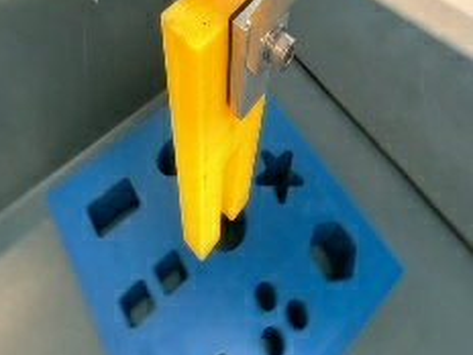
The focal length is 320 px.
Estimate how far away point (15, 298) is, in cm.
29.6
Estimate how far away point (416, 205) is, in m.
0.348
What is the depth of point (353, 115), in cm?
38.7
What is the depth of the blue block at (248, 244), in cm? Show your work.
True size: about 22.5 cm
Edge pixels: (105, 348), (335, 182)
Size in pixels = sqrt((335 - 105)^2 + (348 - 182)^2) = 284 px
Distance = focal length * true size / size in pixels = 320 * 22.5 / 284 = 25.4 cm
